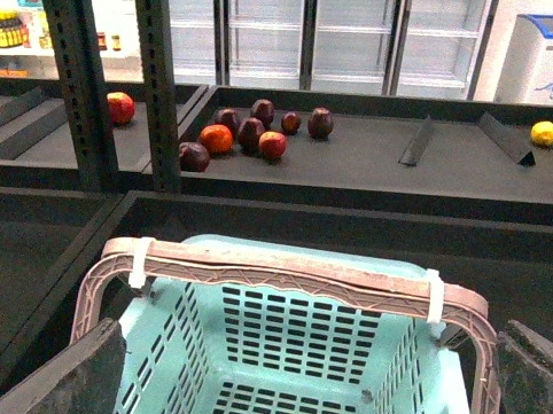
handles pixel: x=288, y=272
